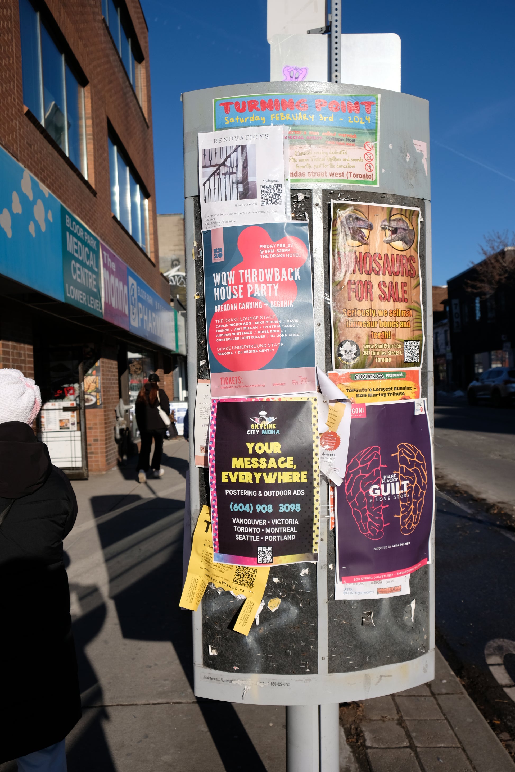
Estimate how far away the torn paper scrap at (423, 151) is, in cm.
227.9
